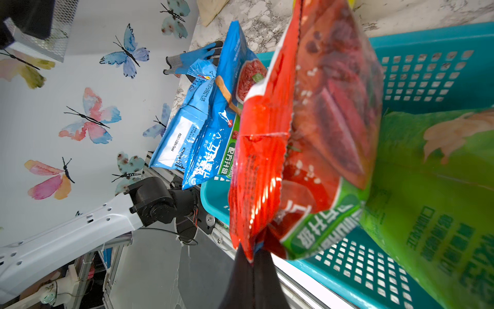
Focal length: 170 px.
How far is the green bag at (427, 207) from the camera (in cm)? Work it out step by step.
True size ≈ 14.4 cm
Endpoints: (427, 113), (427, 291)
Size in the image = 291 − 113 = 178 px
Depth = focal length × true size / size in the image = 170 × 14.4 / 178 = 13.8 cm
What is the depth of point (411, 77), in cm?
20.7
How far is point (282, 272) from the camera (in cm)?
31.2
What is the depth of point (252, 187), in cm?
7.3
